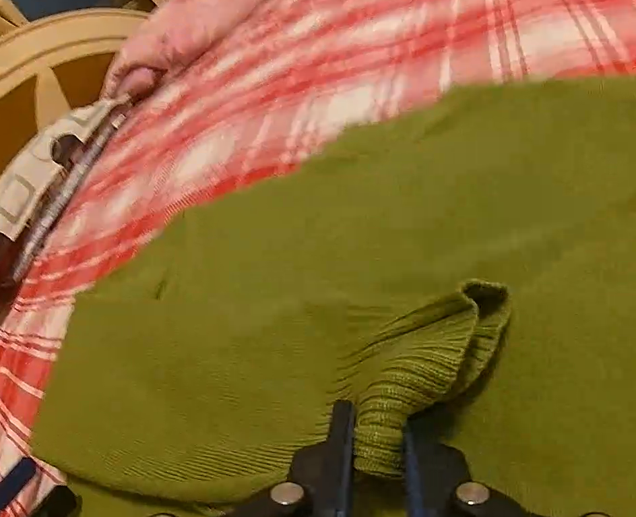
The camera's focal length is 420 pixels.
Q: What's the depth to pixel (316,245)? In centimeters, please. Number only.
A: 20.5
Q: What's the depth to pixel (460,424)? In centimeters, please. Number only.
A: 10.9
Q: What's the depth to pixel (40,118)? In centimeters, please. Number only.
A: 97.9
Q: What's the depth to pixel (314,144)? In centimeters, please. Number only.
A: 29.2
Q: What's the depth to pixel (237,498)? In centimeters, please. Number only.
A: 13.4
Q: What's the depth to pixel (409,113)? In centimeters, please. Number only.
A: 24.9
